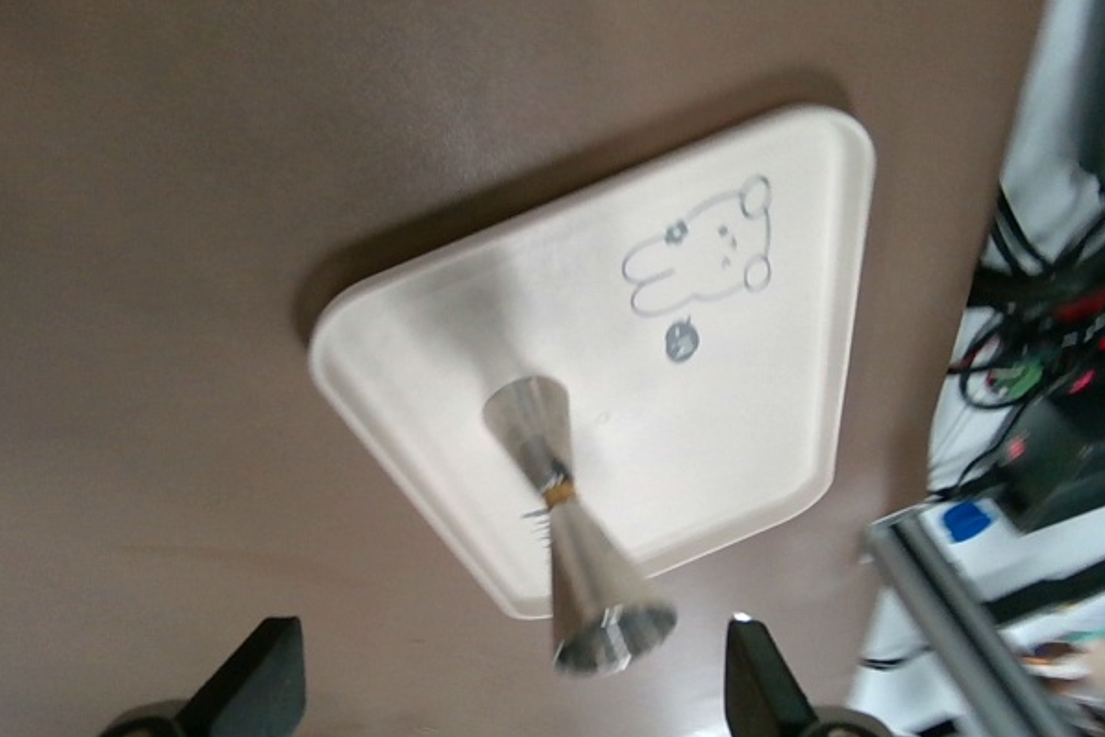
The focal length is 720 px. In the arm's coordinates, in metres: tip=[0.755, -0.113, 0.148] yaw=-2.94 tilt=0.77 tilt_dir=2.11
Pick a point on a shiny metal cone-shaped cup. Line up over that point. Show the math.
Shiny metal cone-shaped cup: pixel (613, 615)
Where the gripper would land: (405, 294)
Offset right in the picture ≈ 0.036 m
Offset up in the picture ≈ -0.046 m
Picture right, in the arm's axes = (cos(yaw), sin(yaw)) = (cos(-2.94), sin(-2.94)) = (-0.980, -0.200)
Picture up, in the arm's axes = (-sin(yaw), cos(yaw)) = (0.200, -0.980)
Move = offset right × picture right + offset up × picture up = 0.036 × (-0.980, -0.200) + (-0.046) × (0.200, -0.980) = (-0.044, 0.038) m
Target = tip + move = (0.755, -0.113) + (-0.044, 0.038) = (0.711, -0.075) m
Distance to move = √((-0.044)² + 0.038²) = 0.058 m
Already lined up (within 0.02 m)? 0.058 ≥ 0.02, so no
